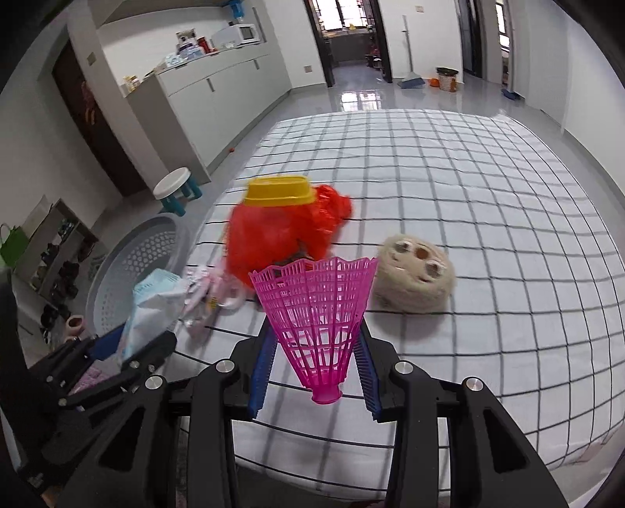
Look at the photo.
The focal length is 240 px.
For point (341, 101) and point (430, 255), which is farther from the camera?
point (341, 101)
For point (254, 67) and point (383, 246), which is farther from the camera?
point (254, 67)
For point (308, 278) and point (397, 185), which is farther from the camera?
point (397, 185)
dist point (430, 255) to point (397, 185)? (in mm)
155 mm
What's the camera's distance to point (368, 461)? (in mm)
133 mm
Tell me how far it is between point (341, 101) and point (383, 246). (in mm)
2346 mm
